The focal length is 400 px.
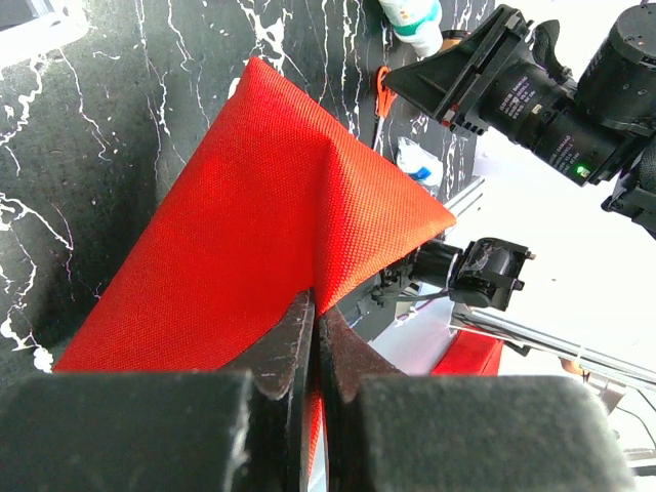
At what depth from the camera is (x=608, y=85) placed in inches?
10.06

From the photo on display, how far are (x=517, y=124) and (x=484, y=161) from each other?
0.462 m

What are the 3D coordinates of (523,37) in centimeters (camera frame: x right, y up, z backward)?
(15.4, 16.1, -30.2)

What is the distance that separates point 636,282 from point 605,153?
54.0 cm

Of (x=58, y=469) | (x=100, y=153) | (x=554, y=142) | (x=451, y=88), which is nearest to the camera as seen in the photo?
(x=58, y=469)

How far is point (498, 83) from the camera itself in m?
0.321

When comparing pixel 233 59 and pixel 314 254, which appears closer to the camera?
pixel 314 254

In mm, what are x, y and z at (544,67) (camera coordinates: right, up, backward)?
(184, 149, -325)

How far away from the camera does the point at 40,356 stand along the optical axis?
20.8 cm

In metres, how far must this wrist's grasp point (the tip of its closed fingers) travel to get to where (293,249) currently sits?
0.021

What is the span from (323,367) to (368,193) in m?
0.079

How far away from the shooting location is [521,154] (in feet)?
2.329

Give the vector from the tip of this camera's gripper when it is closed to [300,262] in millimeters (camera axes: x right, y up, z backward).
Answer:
(-6, 14, -2)

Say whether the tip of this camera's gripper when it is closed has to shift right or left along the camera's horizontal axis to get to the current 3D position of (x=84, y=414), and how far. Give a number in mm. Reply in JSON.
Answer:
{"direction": "left", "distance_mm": 17}

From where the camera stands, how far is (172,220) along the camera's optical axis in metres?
0.166

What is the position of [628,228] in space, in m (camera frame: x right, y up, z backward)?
(0.511, 0.035, -0.658)

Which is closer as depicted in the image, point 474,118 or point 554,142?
point 554,142

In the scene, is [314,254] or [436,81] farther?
[436,81]

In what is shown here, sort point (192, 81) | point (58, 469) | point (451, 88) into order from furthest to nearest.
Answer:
point (451, 88)
point (192, 81)
point (58, 469)

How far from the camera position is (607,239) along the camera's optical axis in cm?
68.6

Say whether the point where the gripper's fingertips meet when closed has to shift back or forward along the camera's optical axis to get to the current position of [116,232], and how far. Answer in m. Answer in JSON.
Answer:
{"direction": "forward", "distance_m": 0.075}

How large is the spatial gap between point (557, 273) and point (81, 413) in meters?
0.874

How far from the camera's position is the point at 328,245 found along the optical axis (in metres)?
0.134

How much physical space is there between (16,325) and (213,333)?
11.5cm

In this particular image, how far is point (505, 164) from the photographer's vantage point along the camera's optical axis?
2.408ft

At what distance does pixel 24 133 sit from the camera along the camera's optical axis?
7.01 inches

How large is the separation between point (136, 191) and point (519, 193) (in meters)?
0.705
